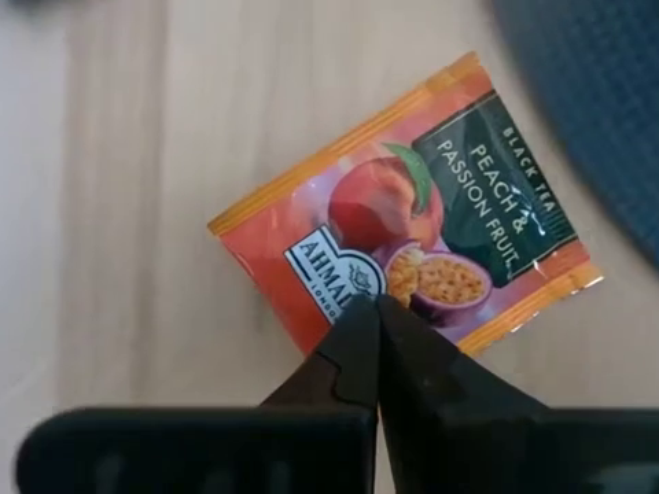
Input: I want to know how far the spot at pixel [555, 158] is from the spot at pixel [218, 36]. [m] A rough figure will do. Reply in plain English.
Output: approx 0.09 m
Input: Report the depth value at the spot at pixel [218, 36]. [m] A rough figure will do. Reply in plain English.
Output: I'd say 0.11 m.
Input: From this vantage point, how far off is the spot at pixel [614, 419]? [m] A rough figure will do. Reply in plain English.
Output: The spot at pixel [614, 419] sits about 0.04 m away.
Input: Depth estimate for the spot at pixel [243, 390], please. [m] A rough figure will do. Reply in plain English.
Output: It's 0.11 m away.
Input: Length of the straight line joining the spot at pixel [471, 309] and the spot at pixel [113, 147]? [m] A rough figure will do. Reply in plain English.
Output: About 0.09 m, straight-line.
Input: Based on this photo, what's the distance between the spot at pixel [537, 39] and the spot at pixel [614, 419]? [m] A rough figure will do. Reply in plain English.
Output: About 0.10 m, straight-line.
